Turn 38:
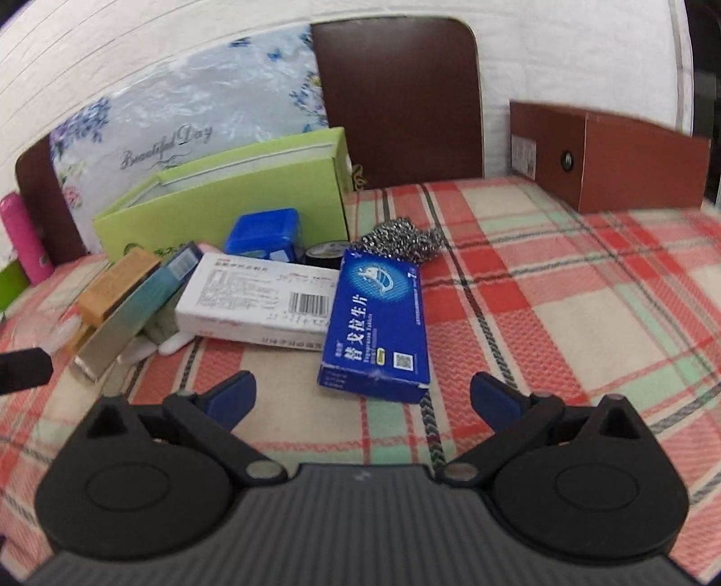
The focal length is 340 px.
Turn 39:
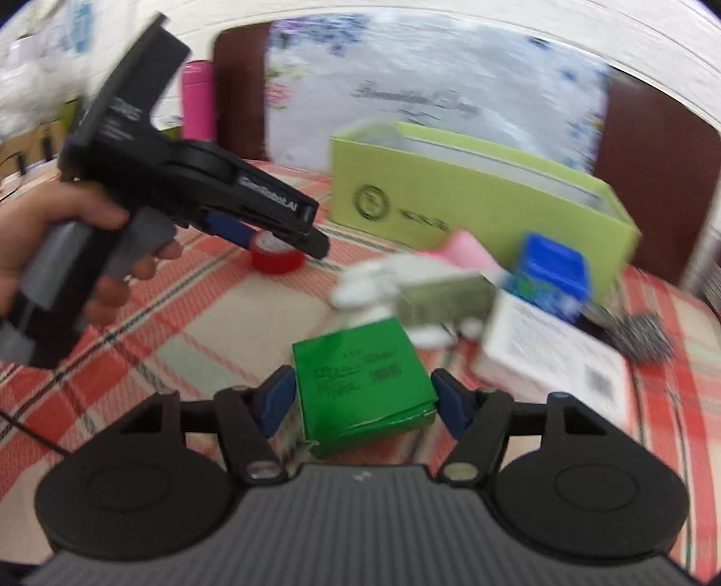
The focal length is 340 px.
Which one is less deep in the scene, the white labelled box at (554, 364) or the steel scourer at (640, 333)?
the white labelled box
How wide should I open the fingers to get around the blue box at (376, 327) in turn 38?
approximately 5.4 cm
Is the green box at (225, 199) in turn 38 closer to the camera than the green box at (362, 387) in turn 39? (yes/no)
no
